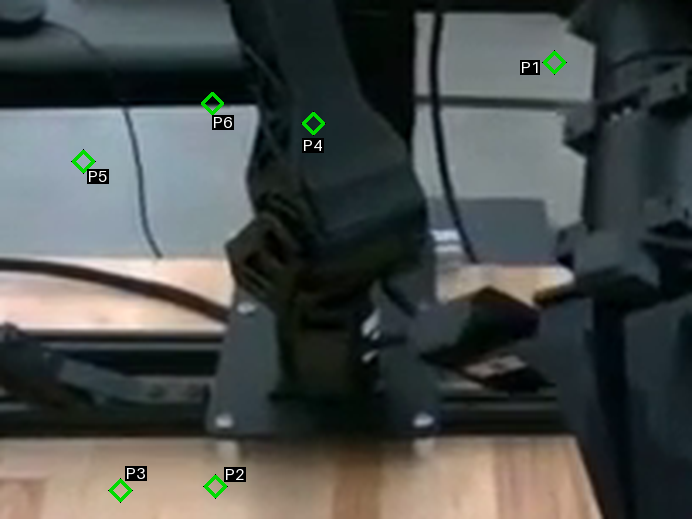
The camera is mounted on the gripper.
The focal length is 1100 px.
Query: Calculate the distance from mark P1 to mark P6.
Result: My estimate is 2448 mm.
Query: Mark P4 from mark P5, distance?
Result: I'd say 2255 mm.
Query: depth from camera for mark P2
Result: That's 615 mm.
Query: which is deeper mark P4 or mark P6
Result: It would be mark P6.
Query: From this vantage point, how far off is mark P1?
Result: The camera is 3256 mm from mark P1.
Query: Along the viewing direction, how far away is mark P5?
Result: Close to 2732 mm.
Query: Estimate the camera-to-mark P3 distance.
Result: Mark P3 sits about 617 mm away.
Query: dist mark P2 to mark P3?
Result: Around 48 mm.
